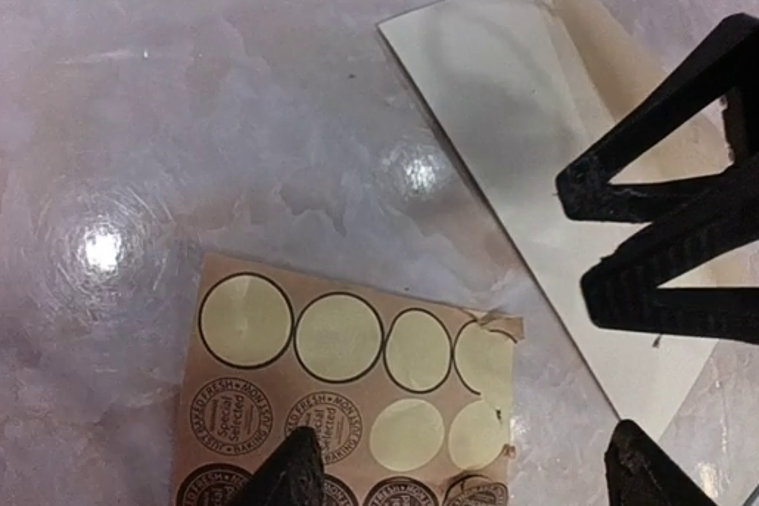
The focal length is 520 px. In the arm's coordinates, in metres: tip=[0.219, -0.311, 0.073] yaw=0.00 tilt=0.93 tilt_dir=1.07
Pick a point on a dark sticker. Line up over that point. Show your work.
Dark sticker: at (232, 415)
Spot straight below the gripper: (349, 418)
Error right in the image ≈ -0.035 m
Error up in the image ≈ 0.000 m
Image right, in the arm's axes = (cos(yaw), sin(yaw)) = (cos(0.00), sin(0.00)) = (1.000, 0.000)
Image up, in the arm's axes = (-sin(yaw), cos(yaw)) = (0.000, 1.000)
Move = error right · image right + error up · image up = -0.035 · (1.000, 0.000) + 0.000 · (0.000, 1.000) = (-0.035, 0.000) m
Target = tip + move = (0.219, -0.311) + (-0.035, 0.000) = (0.184, -0.311) m
Length of the move = √((-0.035)² + 0.000²) = 0.035 m
Lined up already (within 0.02 m)? 0.035 ≥ 0.02, so no
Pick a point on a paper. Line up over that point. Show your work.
Paper: at (416, 444)
Spot straight below the gripper: (349, 418)
Error right in the image ≈ 0.024 m
Error up in the image ≈ -0.010 m
Image right, in the arm's axes = (cos(yaw), sin(yaw)) = (cos(0.00), sin(0.00)) = (1.000, 0.000)
Image up, in the arm's axes = (-sin(yaw), cos(yaw)) = (0.000, 1.000)
Move = error right · image right + error up · image up = 0.024 · (1.000, 0.000) + (-0.010) · (0.000, 1.000) = (0.024, -0.010) m
Target = tip + move = (0.219, -0.311) + (0.024, -0.010) = (0.243, -0.321) m
Length of the move = √(0.024² + (-0.010)²) = 0.026 m
Lined up already (within 0.02 m)? 0.026 ≥ 0.02, so no
